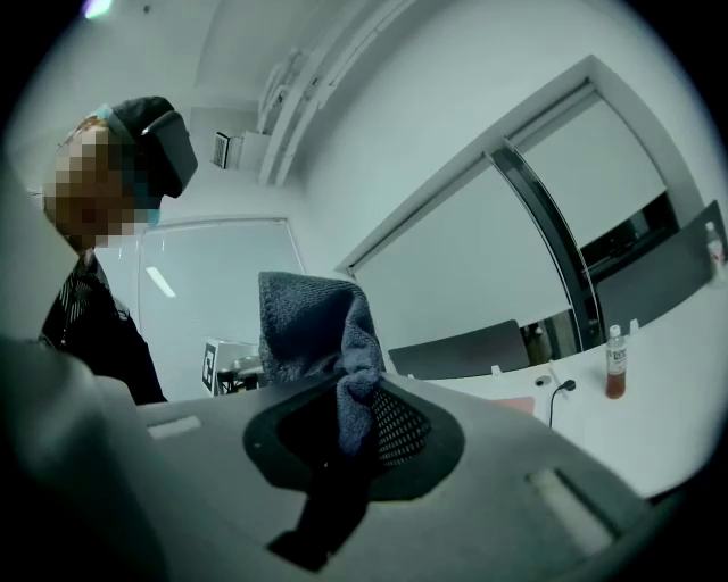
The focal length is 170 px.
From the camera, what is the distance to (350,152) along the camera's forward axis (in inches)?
49.47

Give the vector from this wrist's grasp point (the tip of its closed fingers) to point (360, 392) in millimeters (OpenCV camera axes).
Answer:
(5, 7, -17)

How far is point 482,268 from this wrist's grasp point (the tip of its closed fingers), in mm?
1026

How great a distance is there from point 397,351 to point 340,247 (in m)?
1.059

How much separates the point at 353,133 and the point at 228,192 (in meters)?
1.192

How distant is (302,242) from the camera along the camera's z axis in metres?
1.385

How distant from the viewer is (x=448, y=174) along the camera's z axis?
0.810 m

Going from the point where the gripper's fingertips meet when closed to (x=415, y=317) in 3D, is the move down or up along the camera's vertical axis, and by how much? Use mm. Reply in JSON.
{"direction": "down", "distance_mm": 176}

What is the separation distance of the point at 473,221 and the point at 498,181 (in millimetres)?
258

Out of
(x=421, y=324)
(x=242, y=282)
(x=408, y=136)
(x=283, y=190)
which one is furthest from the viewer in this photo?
(x=283, y=190)

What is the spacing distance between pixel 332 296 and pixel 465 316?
1111 millimetres

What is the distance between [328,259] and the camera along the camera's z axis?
4.806 feet

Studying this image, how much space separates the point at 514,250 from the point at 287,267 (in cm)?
146.4

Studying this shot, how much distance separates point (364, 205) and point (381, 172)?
0.282 meters

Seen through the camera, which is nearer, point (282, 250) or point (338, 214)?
point (282, 250)

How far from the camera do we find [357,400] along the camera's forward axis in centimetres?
8.9

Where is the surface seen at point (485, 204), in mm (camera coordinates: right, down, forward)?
(660, -457, 765)

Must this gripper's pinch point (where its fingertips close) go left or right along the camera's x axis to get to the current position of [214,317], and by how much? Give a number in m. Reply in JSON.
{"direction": "left", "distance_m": 0.909}

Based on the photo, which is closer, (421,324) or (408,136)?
(408,136)

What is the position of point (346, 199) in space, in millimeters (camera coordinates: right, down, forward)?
(-150, -782, 1414)

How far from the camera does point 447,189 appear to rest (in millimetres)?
900

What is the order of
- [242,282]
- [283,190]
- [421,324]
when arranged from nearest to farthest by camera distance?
[242,282]
[421,324]
[283,190]

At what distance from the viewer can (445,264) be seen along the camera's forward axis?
102.9 centimetres

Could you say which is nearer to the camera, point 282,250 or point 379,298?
point 282,250

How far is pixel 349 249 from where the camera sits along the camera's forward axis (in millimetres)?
1502

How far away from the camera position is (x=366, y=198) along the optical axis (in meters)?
1.233

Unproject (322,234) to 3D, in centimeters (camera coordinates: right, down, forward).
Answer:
(-37.9, -49.6, 153.3)
